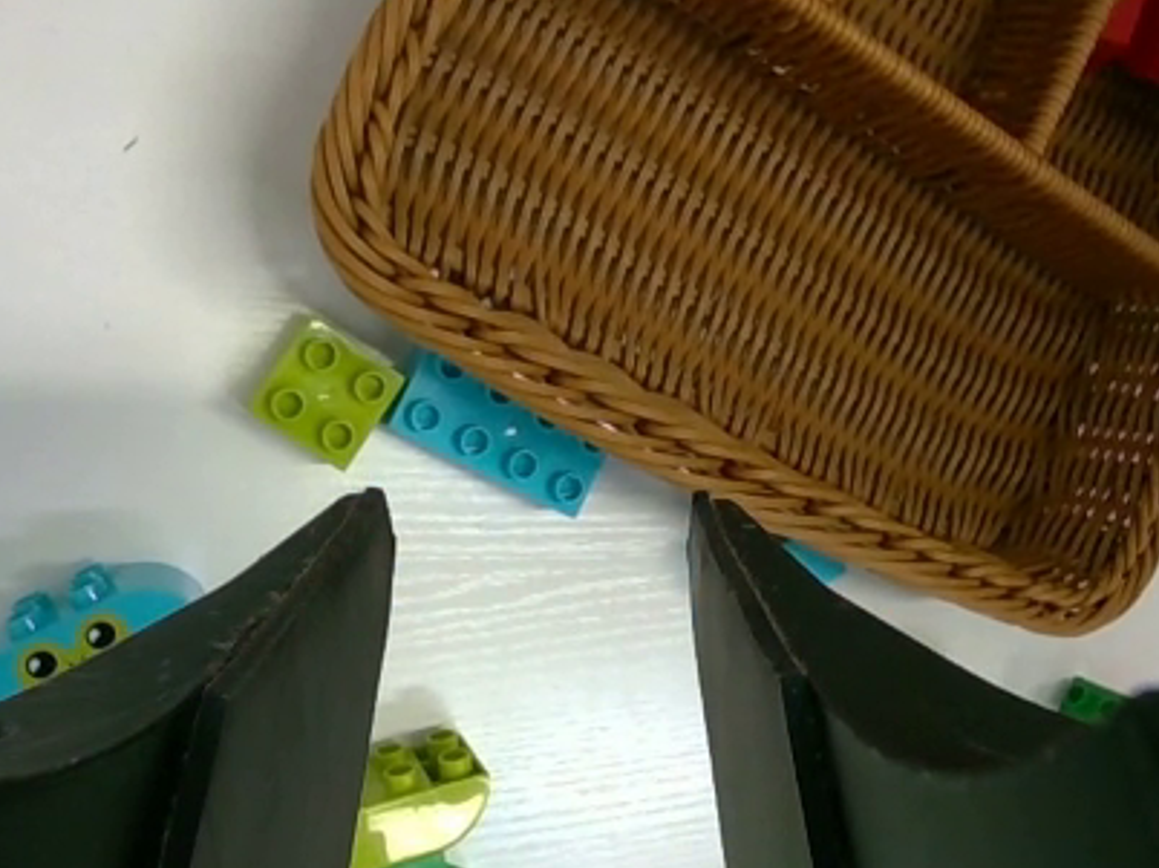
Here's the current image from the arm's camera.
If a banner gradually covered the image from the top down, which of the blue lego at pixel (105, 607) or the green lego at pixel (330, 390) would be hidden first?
The green lego.
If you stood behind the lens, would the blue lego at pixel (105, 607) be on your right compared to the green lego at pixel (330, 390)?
No.
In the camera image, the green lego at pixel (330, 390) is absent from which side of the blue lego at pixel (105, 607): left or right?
Left.
